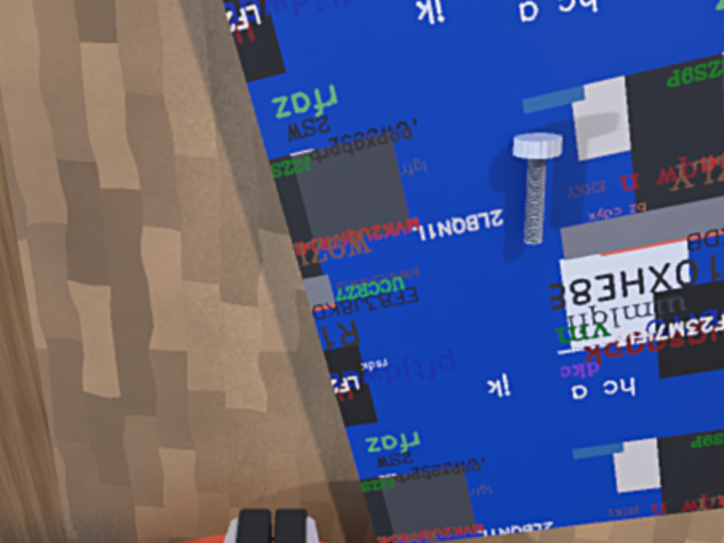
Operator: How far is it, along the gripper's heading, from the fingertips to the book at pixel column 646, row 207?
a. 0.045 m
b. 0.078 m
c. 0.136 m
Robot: b
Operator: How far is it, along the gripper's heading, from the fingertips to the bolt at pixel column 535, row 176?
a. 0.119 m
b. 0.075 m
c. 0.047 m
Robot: b
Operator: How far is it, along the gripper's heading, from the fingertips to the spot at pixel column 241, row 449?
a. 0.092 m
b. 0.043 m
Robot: a
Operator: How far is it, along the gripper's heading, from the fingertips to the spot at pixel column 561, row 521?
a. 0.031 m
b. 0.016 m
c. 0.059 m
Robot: c
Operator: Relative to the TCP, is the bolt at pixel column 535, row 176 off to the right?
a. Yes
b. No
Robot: a
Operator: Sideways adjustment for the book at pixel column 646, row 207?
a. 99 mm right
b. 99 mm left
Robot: a
